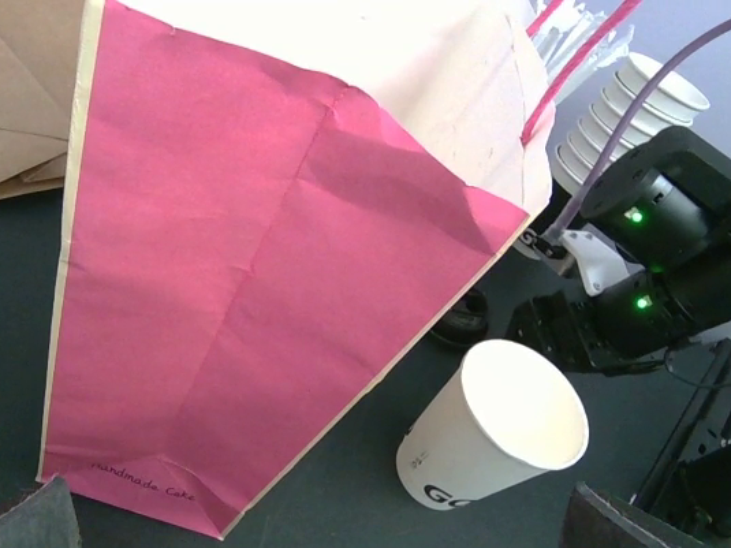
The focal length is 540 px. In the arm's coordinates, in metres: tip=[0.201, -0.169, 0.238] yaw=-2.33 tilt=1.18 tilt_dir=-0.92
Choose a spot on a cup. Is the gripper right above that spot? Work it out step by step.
Cup: pixel (504, 422)
Where the gripper would land: below the image
Gap right in the image ≈ 0.157 m
Gap up in the image ≈ 0.121 m
Image right, in the arm's axes = (cos(yaw), sin(yaw)) = (cos(-2.33), sin(-2.33)) = (-0.688, -0.725)
Image up, in the arm's axes = (-sin(yaw), cos(yaw)) = (0.725, -0.688)
Move = gap right * image right + gap up * image up = 0.157 * (-0.688, -0.725) + 0.121 * (0.725, -0.688) = (-0.020, -0.197) m
Target = tip + move = (0.201, -0.169) + (-0.020, -0.197) = (0.181, -0.366) m
Length of the move = sqrt((-0.020)^2 + (-0.197)^2) = 0.198 m
Lined up (within 0.02 m)? 0.198 >= 0.02, so no
